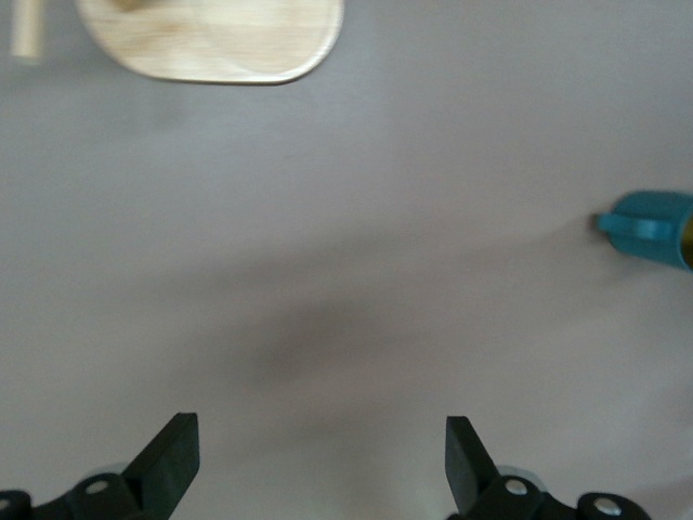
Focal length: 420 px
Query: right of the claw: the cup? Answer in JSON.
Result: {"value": true}
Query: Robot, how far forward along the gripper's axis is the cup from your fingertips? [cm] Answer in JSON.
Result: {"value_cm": 24.7}
